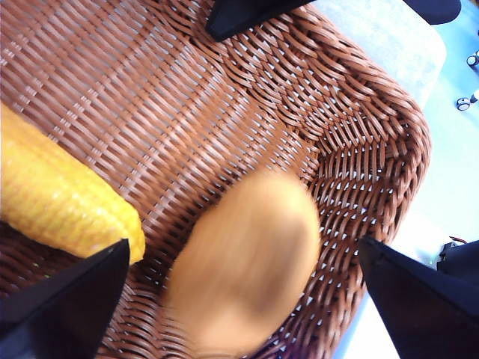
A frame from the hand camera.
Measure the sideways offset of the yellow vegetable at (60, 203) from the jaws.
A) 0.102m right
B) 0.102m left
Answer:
B) 0.102m left
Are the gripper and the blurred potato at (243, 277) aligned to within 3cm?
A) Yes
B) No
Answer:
B) No
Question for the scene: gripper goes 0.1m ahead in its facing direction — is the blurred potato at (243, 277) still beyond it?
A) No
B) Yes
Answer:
A) No
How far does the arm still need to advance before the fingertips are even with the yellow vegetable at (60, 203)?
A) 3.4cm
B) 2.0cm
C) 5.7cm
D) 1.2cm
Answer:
C) 5.7cm
